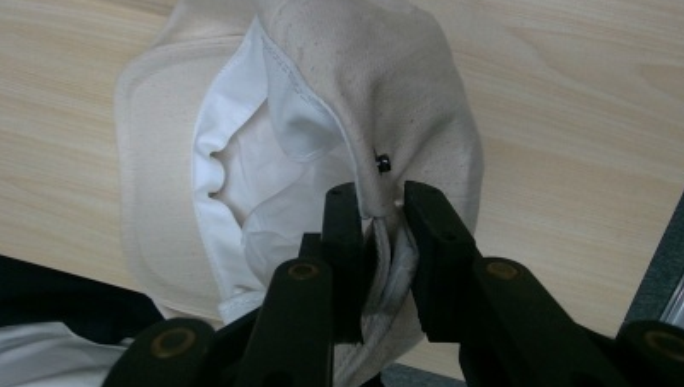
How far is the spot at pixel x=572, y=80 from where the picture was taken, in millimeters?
237 millimeters.

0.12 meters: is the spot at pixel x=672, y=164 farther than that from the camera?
Yep.

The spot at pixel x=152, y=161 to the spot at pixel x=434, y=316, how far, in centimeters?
25.9 centimeters.

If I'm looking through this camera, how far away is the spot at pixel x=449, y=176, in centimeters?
14.4 centimeters.

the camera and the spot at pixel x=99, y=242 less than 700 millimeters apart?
Yep.

